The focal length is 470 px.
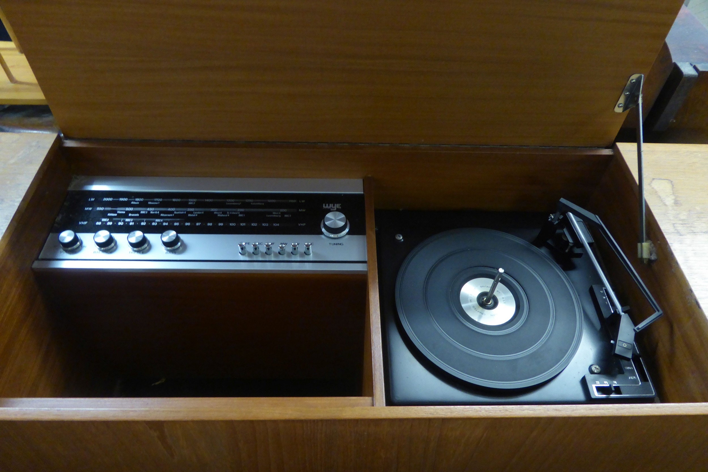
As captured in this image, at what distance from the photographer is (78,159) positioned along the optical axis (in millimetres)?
960

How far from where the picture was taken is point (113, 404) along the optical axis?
64 cm

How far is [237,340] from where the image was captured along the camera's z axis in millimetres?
1087

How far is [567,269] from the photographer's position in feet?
3.07

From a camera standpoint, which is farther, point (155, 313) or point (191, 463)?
point (155, 313)

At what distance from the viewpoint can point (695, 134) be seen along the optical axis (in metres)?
1.08

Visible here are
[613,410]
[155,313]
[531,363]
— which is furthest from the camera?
[155,313]

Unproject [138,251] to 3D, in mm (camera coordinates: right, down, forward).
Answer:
(-403, 29, 876)

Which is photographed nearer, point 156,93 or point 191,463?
point 191,463

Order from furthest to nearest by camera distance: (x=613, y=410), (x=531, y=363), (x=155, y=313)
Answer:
(x=155, y=313)
(x=531, y=363)
(x=613, y=410)

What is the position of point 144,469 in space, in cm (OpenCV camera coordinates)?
(-32, 35, 71)

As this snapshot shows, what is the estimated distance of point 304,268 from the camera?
0.88m

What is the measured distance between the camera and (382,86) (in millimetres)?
857

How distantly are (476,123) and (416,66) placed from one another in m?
0.17

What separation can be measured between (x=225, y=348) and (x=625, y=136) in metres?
1.06

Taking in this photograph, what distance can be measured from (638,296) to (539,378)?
0.94ft

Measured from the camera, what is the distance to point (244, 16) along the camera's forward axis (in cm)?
77

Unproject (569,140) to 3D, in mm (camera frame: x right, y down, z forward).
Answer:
(440, -193, 951)

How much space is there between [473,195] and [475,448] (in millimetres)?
555

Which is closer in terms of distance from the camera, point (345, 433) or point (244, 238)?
point (345, 433)

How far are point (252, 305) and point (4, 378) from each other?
425mm

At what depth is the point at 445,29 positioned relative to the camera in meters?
0.78

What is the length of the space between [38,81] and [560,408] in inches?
40.3
